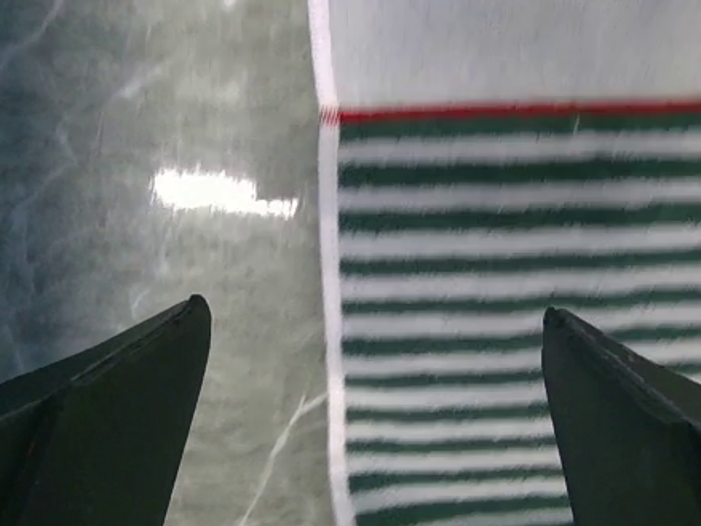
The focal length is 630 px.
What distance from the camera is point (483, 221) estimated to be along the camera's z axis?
21.4 cm

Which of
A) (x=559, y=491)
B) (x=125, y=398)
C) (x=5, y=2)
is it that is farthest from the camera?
(x=559, y=491)

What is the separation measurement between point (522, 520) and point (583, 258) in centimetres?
12.5

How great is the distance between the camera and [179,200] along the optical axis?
0.709ft

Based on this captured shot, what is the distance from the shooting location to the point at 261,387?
24.6 cm

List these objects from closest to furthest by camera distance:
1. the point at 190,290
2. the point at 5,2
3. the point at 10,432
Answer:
1. the point at 10,432
2. the point at 5,2
3. the point at 190,290

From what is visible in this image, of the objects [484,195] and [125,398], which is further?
[484,195]

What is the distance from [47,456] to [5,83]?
0.16 metres

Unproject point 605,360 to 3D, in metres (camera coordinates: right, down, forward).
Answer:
(0.044, 0.017, 0.105)

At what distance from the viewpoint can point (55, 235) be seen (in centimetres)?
22.3

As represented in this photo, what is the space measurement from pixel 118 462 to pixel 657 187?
18.3cm

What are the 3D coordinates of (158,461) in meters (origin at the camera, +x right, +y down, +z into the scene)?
(-0.037, 0.038, 0.124)

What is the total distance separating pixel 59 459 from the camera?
9.0 cm

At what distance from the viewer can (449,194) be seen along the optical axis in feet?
0.69

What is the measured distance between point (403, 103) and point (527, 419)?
0.14 meters

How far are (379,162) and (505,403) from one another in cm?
11.0

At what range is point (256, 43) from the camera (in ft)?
0.63

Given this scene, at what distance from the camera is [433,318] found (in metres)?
0.23

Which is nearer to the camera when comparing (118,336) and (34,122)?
(118,336)

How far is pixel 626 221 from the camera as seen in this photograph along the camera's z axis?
211 millimetres

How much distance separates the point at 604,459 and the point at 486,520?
0.19m

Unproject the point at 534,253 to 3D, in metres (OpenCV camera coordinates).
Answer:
(0.065, -0.003, 0.218)

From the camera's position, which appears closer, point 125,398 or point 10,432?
point 10,432
